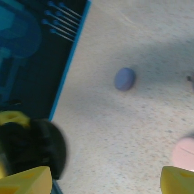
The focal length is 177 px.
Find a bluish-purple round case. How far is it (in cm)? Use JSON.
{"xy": [124, 79], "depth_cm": 34.9}
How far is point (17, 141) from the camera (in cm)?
11.6
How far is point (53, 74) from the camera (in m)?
0.749
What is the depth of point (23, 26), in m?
0.658
